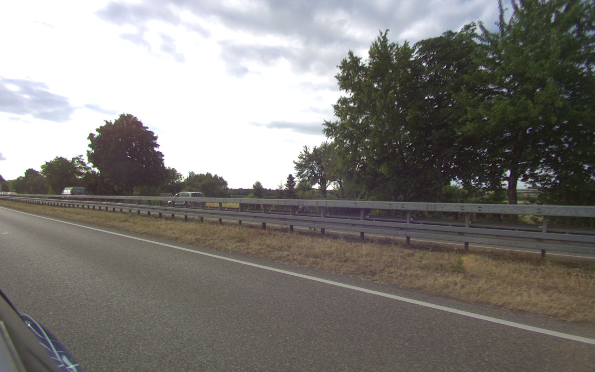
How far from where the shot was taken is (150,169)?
48402 millimetres

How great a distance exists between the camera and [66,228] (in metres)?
12.8

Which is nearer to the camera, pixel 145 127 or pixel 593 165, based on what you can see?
pixel 593 165

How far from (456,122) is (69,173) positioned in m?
81.9

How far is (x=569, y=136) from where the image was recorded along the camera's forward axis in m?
13.6

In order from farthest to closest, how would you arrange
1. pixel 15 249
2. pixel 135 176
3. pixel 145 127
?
1. pixel 145 127
2. pixel 135 176
3. pixel 15 249

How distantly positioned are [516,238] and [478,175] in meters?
12.2

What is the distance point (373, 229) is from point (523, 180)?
1248 cm

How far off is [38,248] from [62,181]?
80291mm

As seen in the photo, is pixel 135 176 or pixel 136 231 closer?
pixel 136 231

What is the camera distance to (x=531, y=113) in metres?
12.1

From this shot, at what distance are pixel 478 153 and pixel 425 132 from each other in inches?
120

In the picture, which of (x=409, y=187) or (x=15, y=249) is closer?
(x=15, y=249)

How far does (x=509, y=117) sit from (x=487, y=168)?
4.07 meters

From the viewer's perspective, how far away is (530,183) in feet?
57.8

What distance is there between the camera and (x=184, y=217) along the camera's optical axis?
14.7 metres

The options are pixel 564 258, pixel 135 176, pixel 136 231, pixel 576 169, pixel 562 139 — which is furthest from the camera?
pixel 135 176

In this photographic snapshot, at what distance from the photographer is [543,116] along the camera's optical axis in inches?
484

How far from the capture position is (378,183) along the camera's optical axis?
840 inches

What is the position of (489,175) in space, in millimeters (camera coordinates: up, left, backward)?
(488, -10413, -16386)

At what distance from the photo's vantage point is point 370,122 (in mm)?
19202

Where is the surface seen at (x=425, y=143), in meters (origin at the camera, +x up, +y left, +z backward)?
(2.46, -8.08, -18.88)

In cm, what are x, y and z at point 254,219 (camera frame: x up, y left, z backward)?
(-117, 134, -1090)
